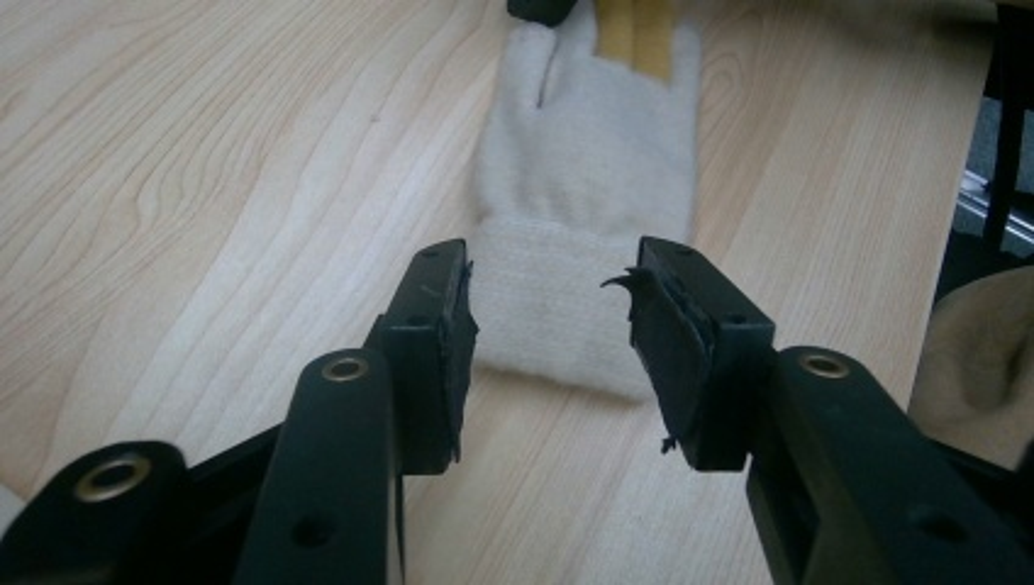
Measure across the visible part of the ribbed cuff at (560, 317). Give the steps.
Real size ≈ 5.0 cm
Edge pixels: (551, 376), (574, 232)
Size in the image = √((574 − 551)² + (376 − 232)²) = 146 px
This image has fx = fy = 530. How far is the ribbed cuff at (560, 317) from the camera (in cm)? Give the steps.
Distance from the camera = focal length × real size ÷ size in the image = 530 × 5.0 ÷ 146 = 18.2 cm
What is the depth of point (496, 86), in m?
0.23
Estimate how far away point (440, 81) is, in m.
0.23
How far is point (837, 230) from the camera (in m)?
0.22
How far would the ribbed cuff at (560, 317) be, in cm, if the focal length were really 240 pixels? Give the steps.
Distance from the camera = focal length × real size ÷ size in the image = 240 × 5.0 ÷ 146 = 8.2 cm
